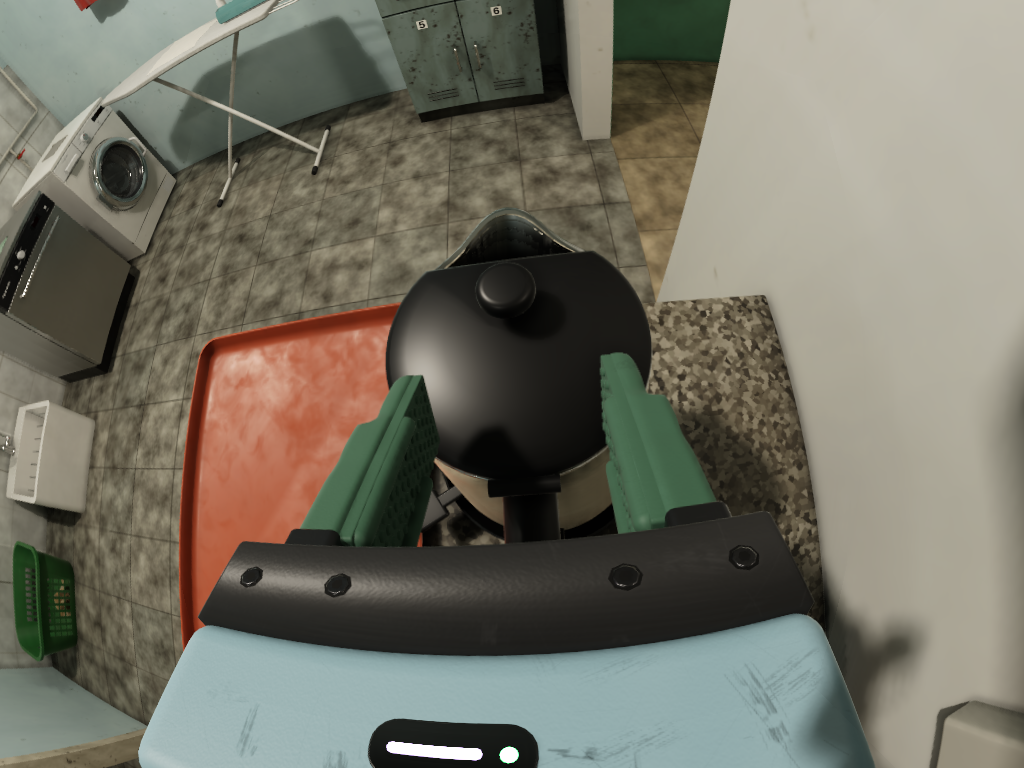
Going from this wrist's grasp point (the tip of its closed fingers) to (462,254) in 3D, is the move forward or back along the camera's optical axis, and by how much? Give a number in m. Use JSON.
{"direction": "forward", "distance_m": 0.064}

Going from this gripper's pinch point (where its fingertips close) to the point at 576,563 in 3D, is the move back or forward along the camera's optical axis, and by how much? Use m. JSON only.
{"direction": "back", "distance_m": 0.093}

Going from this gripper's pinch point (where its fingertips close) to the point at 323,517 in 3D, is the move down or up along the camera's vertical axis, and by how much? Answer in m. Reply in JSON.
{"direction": "down", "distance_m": 0.024}

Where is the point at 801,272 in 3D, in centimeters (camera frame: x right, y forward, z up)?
(26.2, 33.8, 10.1)

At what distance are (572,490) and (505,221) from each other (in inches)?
5.54

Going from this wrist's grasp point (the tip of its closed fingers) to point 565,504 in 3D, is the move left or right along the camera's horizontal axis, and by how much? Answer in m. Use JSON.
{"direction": "right", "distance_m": 0.027}

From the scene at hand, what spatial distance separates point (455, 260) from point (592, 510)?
18.4 centimetres

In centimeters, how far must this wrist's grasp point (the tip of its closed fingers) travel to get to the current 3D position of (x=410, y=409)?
3.8

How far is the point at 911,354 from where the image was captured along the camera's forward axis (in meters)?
0.21

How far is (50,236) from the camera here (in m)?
1.18

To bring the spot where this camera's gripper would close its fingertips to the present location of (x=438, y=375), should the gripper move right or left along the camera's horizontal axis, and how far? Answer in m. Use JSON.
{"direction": "left", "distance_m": 0.032}

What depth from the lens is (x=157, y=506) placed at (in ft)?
4.59

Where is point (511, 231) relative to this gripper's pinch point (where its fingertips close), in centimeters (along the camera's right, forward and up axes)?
(-0.1, 7.5, 8.7)

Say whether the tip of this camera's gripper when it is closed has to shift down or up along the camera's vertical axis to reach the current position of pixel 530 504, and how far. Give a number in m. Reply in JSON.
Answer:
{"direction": "down", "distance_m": 0.043}

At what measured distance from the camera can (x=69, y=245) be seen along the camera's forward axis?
1343 millimetres

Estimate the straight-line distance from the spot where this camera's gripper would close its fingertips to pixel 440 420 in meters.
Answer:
0.04

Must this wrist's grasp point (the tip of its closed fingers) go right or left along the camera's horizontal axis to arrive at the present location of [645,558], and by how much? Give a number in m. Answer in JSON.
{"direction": "right", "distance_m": 0.018}

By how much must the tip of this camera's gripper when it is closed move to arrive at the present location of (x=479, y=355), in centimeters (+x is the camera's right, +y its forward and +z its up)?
(-1.5, 2.9, 1.7)

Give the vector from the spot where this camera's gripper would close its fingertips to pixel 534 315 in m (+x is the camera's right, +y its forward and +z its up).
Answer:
(0.008, 0.032, 0.034)

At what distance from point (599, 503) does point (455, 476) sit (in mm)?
121
